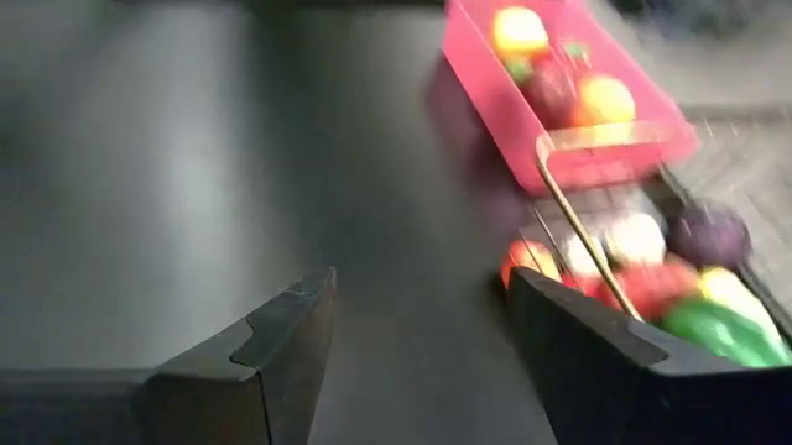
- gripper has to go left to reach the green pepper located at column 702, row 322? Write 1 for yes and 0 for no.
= 0
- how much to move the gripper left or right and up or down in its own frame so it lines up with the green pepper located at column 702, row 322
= 19.8 cm to the right; 10.5 cm down
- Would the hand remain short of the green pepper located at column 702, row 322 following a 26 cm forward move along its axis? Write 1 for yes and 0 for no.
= 0
